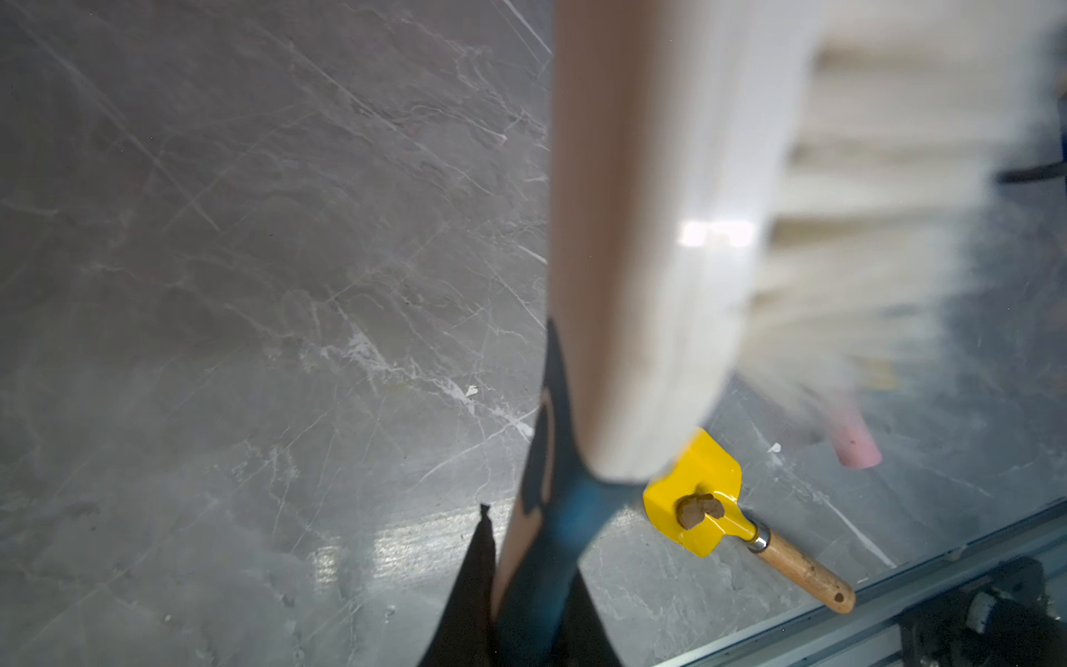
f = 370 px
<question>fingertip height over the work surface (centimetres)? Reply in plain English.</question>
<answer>The tool tip's height over the work surface is 14.0 cm.</answer>
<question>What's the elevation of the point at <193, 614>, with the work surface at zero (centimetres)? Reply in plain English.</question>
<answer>Relative to the work surface, the height of the point at <193, 614> is 0.0 cm.</answer>
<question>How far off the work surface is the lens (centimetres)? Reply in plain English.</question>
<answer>The camera is 23.2 cm above the work surface.</answer>
